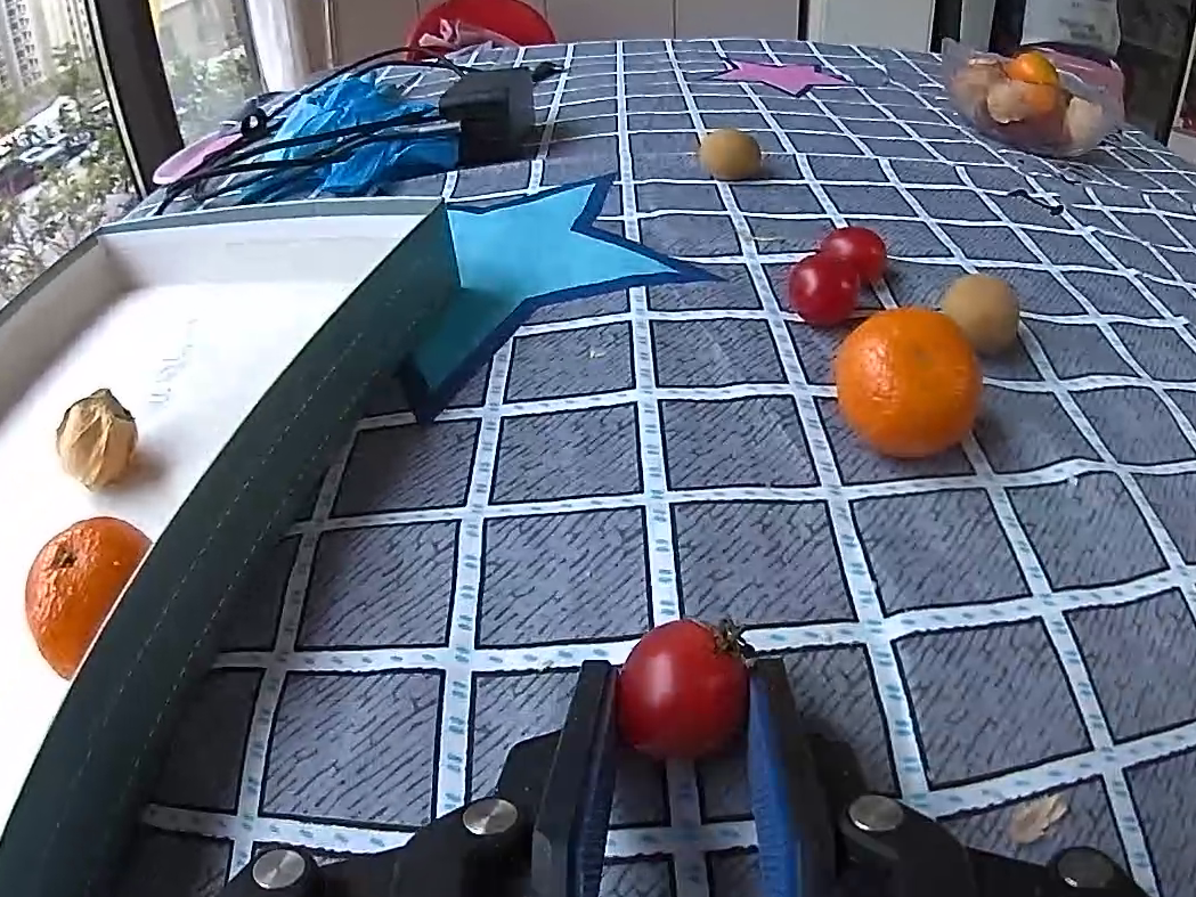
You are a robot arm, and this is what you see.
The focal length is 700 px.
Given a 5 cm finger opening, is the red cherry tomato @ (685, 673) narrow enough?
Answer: Yes.
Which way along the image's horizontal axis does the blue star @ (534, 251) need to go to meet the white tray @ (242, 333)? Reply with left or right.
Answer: Left.
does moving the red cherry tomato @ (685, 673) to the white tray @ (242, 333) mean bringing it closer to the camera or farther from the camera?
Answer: Farther.
